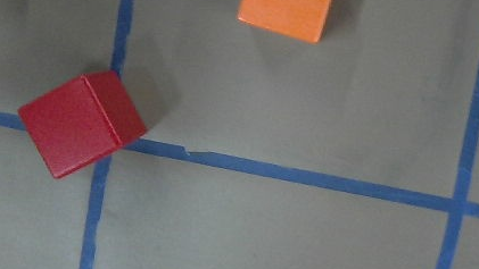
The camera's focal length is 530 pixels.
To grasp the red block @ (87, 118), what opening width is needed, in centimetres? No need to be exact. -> 6
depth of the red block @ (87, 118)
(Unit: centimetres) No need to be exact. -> 31
